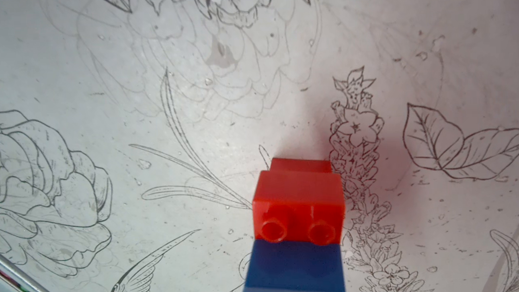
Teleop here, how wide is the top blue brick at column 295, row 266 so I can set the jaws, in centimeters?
1.6 centimeters

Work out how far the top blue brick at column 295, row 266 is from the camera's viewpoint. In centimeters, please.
9.0 centimeters

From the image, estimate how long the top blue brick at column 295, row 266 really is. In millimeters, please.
31 millimeters

